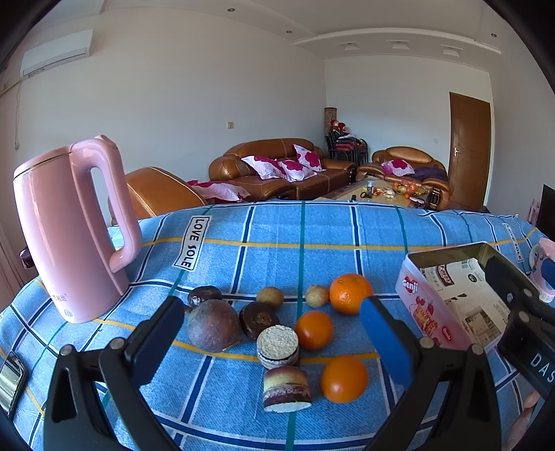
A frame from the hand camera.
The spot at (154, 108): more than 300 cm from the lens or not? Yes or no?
no
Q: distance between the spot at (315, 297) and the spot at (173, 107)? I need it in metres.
2.38 m
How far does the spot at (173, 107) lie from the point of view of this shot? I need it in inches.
70 in
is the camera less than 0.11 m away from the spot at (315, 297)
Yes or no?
no
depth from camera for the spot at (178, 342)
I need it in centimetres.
17 cm
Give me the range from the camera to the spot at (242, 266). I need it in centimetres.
27 cm
